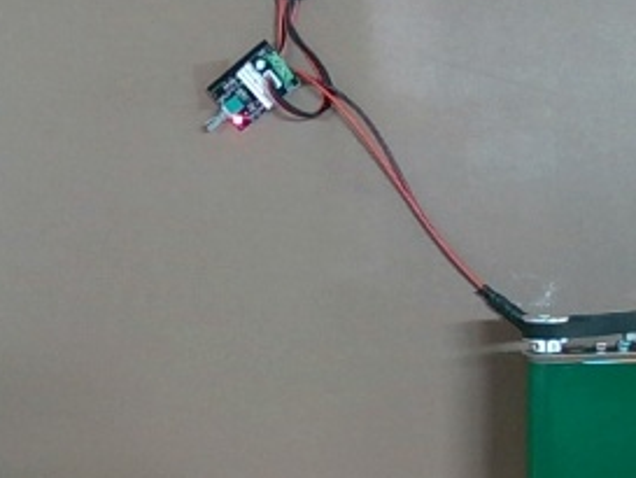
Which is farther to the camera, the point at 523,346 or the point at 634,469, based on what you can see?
the point at 523,346

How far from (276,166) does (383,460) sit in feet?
0.692

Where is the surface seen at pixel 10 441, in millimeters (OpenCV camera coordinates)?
(-208, 137, 587)

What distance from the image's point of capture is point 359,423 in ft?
1.996

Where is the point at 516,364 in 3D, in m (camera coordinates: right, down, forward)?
(0.133, 0.086, 0.616)

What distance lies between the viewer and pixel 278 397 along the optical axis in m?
0.603

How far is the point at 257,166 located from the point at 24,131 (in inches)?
6.03

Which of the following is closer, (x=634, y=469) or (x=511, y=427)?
(x=634, y=469)

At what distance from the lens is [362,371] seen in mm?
607

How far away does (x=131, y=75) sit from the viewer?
587mm

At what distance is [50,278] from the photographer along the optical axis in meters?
0.587

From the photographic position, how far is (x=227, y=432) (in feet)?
1.970

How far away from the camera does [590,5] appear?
2.006 ft

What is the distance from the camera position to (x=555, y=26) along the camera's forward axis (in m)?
0.610

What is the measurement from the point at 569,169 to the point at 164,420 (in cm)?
31.7

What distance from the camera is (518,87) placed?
0.609m

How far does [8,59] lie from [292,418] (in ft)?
0.985

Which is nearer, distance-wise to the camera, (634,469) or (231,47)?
(634,469)

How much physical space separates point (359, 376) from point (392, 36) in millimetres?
224

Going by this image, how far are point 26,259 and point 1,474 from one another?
147 millimetres

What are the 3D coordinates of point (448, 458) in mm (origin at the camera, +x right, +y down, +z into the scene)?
(89, 150, 614)
